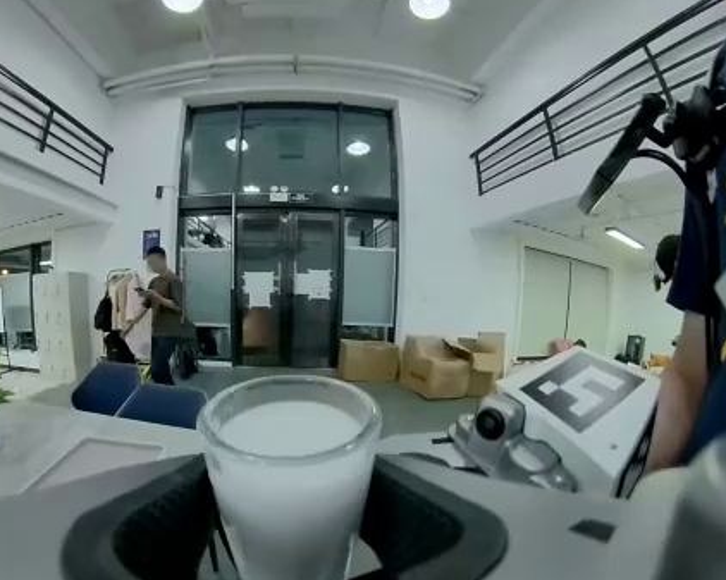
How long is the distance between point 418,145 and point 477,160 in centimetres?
105.3

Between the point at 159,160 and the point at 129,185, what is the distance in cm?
60.8

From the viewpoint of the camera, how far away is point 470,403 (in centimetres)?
297.2

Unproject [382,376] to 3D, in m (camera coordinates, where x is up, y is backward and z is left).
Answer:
(-1.221, -3.675, -0.317)

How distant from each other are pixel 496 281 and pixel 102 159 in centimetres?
682.7

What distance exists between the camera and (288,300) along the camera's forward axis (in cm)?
389.0

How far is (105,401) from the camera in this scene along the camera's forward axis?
0.720 metres

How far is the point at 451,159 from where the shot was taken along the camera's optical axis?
4360 millimetres

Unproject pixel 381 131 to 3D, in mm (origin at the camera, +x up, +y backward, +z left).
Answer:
(2775, -4445, -422)

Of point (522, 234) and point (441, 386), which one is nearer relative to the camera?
point (441, 386)

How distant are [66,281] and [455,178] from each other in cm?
629.6

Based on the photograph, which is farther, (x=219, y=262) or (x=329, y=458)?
(x=219, y=262)

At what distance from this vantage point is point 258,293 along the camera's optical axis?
376.4 centimetres

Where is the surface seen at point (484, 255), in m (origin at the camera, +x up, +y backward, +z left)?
(0.603, -4.490, -2.054)

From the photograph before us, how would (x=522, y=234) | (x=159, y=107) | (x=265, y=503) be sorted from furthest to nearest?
(x=522, y=234) > (x=159, y=107) > (x=265, y=503)

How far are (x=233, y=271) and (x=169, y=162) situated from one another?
6.692 ft

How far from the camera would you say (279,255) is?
12.721 ft

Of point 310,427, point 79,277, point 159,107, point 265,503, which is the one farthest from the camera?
point 159,107

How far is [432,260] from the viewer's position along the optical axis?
166.30 inches

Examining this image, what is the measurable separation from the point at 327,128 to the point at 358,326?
11.070ft

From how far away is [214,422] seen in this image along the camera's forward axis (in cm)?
6.1

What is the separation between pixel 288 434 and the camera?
68 mm
